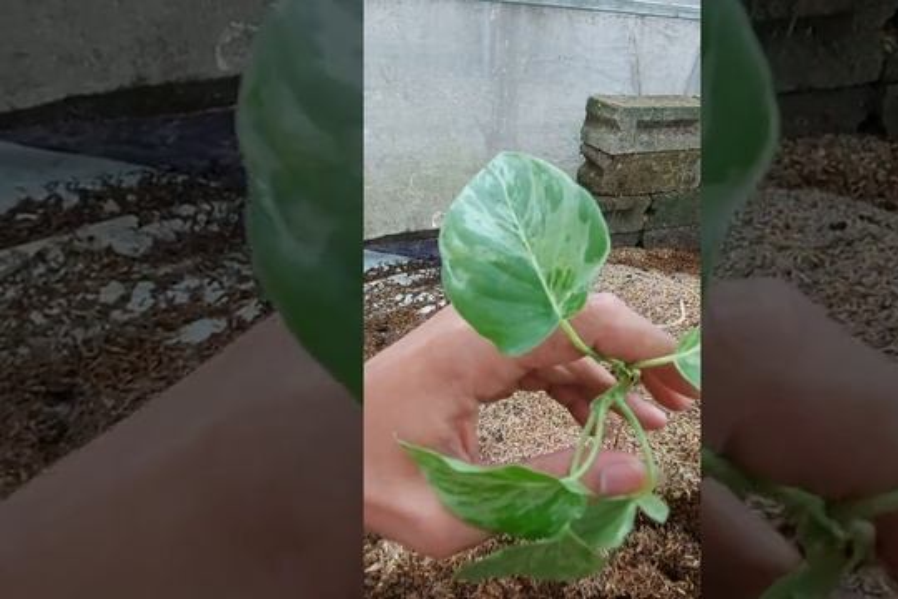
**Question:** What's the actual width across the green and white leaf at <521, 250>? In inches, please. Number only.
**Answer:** 3.0

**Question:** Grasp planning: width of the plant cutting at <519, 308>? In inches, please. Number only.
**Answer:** 5.7

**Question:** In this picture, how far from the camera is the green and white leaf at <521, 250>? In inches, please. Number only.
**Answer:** 25.7

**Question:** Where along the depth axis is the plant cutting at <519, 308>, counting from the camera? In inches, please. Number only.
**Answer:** 25.7

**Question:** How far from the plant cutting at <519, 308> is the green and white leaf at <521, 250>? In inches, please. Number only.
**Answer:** 1.1

